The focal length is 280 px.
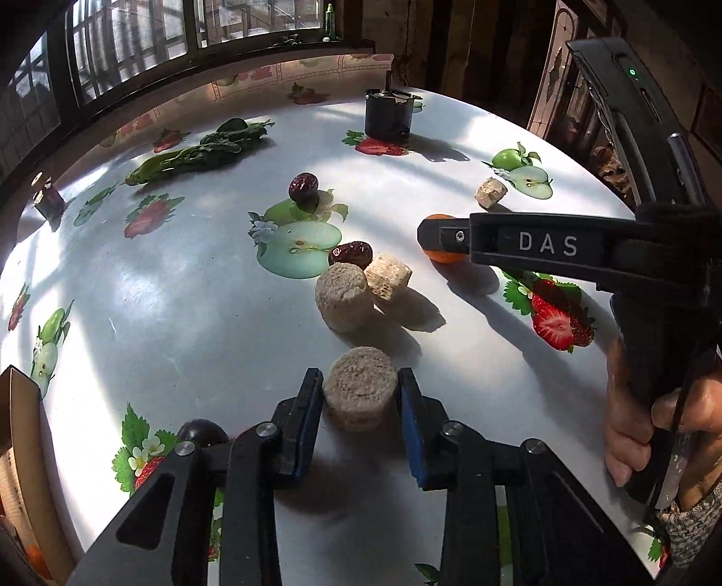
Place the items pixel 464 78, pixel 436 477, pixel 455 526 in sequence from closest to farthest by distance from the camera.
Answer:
pixel 455 526 < pixel 436 477 < pixel 464 78

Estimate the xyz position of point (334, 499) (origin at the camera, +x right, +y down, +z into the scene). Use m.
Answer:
(-0.011, 0.086, 0.100)

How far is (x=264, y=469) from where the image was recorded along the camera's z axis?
2.45 inches

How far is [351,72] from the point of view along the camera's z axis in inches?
16.28

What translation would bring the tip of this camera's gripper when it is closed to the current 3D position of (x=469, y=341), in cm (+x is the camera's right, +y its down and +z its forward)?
(6.1, -1.4, 1.5)

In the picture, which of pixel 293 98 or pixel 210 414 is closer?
pixel 210 414

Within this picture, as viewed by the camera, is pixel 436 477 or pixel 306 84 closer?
pixel 436 477

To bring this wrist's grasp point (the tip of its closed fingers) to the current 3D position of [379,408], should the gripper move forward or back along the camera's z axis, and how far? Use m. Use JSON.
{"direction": "back", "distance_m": 0.030}

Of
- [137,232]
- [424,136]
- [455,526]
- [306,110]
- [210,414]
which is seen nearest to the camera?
[455,526]

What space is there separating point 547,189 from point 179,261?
0.364 meters

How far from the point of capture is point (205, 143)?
9.95 inches

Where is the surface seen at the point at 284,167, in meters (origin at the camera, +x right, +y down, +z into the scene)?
(-0.075, -0.137, 0.248)

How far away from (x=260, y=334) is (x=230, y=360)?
0.072 ft

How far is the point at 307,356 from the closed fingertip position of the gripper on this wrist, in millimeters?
29

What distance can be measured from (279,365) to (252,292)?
5.2cm

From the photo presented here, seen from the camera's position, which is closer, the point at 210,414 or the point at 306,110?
the point at 210,414

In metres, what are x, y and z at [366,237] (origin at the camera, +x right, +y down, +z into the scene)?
(0.004, -0.046, 0.189)

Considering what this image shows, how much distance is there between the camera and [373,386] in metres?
0.104

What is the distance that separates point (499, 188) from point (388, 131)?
0.158 metres

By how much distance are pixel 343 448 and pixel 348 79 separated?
1.972ft

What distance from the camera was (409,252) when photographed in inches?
7.19

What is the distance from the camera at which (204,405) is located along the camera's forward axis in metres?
0.120

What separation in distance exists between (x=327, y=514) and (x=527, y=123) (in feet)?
9.118

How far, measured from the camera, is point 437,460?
6.8 centimetres

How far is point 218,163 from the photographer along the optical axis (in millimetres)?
256

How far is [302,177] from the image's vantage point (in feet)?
0.668

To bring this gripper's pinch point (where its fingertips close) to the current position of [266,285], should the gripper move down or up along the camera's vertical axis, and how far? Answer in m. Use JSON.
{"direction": "up", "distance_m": 0.046}
